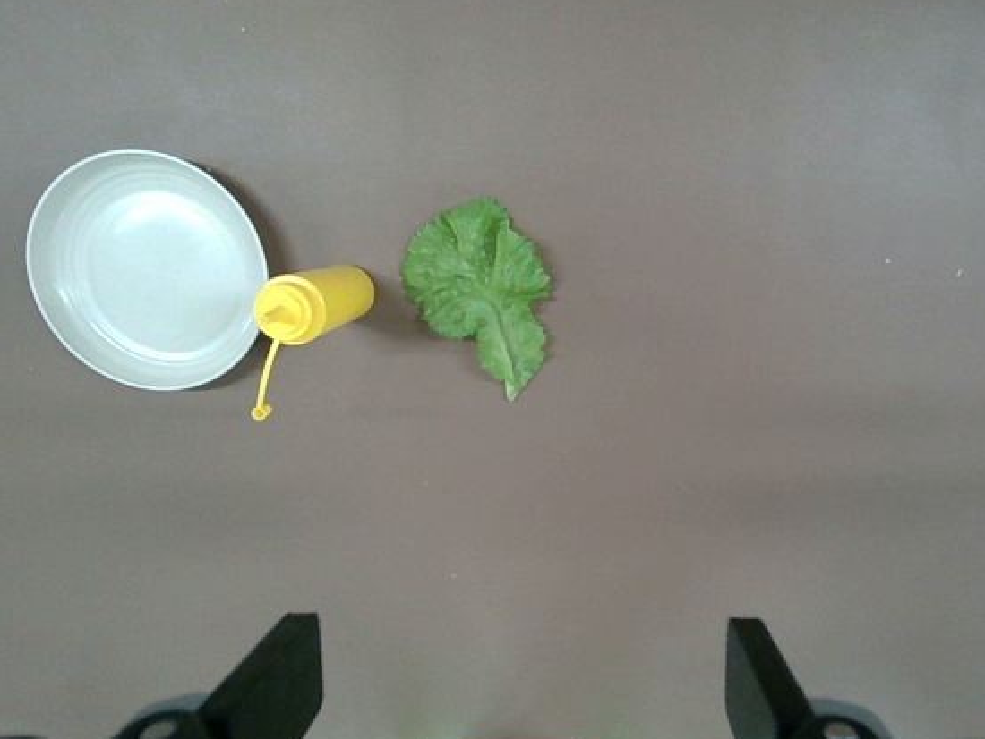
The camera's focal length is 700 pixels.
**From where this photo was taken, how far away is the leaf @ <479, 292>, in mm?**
approximately 585 millimetres

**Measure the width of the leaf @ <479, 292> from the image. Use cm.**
approximately 14.5 centimetres

